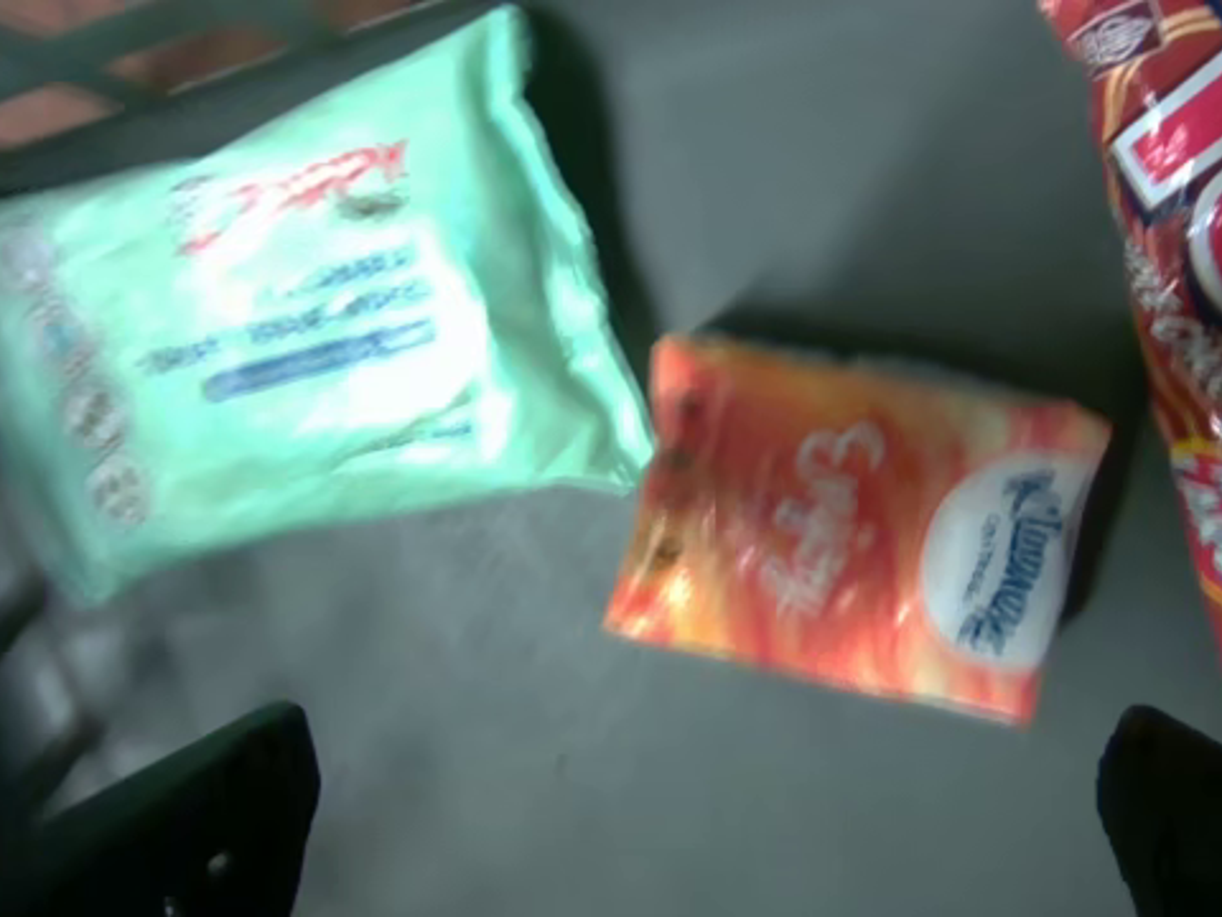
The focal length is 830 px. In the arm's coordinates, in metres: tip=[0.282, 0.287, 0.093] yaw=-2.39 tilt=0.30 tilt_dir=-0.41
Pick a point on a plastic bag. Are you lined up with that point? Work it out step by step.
Plastic bag: at (851, 551)
Going straight down, the gripper lands at: (729, 607)
Error right in the picture ≈ 0.019 m
Error up in the picture ≈ 0.011 m
Picture right, in the arm's axes = (cos(yaw), sin(yaw)) = (cos(-2.39), sin(-2.39)) = (-0.731, -0.683)
Picture up, in the arm's axes = (-sin(yaw), cos(yaw)) = (0.683, -0.731)
Move = error right × picture right + error up × picture up = 0.019 × (-0.731, -0.683) + 0.011 × (0.683, -0.731) = (-0.006, -0.021) m
Target = tip + move = (0.282, 0.287) + (-0.006, -0.021) = (0.276, 0.266) m
Distance to move = √((-0.006)² + (-0.021)²) = 0.022 m
Lined up (within 0.02 m)? 0.022 ≥ 0.02, so no
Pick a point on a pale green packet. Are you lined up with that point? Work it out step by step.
Pale green packet: at (283, 322)
Going straight down, the gripper lands at: (729, 607)
Error right in the picture ≈ -0.084 m
Error up in the picture ≈ 0.047 m
Picture right, in the arm's axes = (cos(yaw), sin(yaw)) = (cos(-2.39), sin(-2.39)) = (-0.731, -0.683)
Picture up, in the arm's axes = (-sin(yaw), cos(yaw)) = (0.683, -0.731)
Move = error right × picture right + error up × picture up = -0.084 × (-0.731, -0.683) + 0.047 × (0.683, -0.731) = (0.094, 0.023) m
Target = tip + move = (0.282, 0.287) + (0.094, 0.023) = (0.376, 0.310) m
Distance to move = √(0.094² + 0.023²) = 0.097 m
Lined up (within 0.02 m)? 0.097 ≥ 0.02, so no
